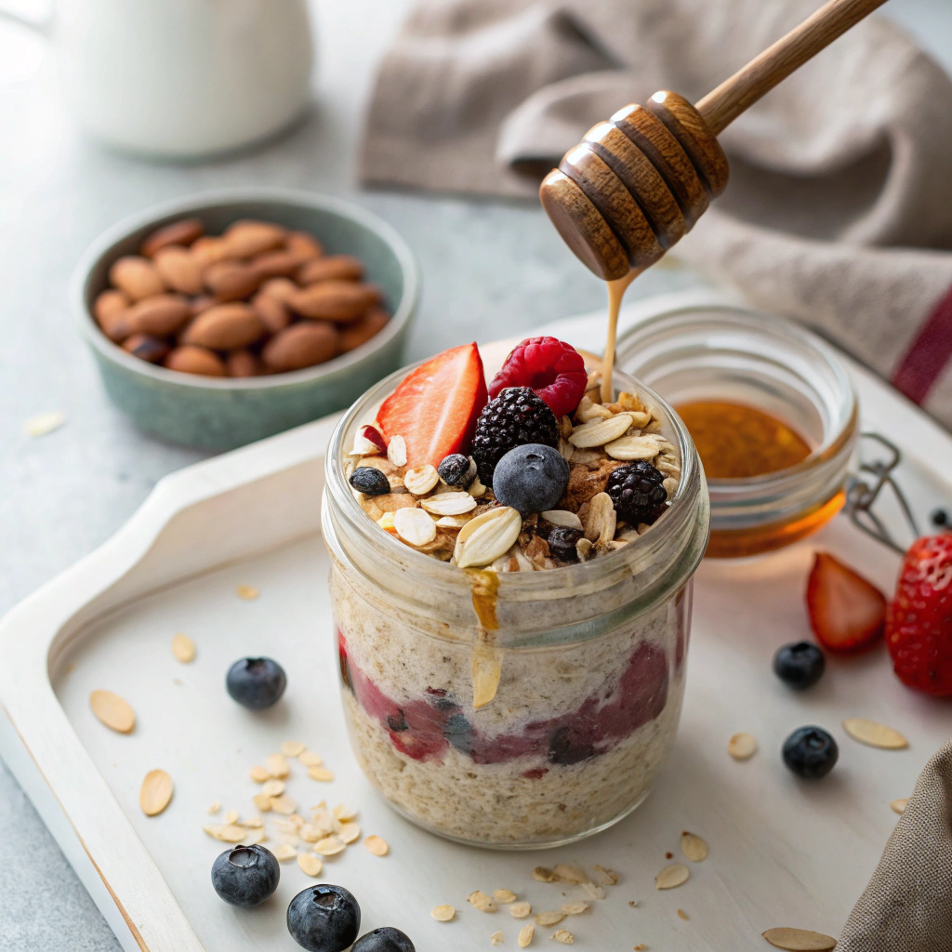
Question: Please report the distance between the lens and the sliced strawberry at x=437, y=405.
(A) 0.378 m
(B) 0.737 m
Answer: A

Question: Work out which of the blackberry at x=511, y=428 and the metal wire clasp at x=872, y=493 is closer to the camera.
(A) the blackberry
(B) the metal wire clasp
Answer: A

Question: Would you mind estimating how wide the ceramic bowl at x=267, y=394 is?
(A) 0.327 m
(B) 0.600 m
(C) 0.097 m
(D) 0.178 m
Answer: C

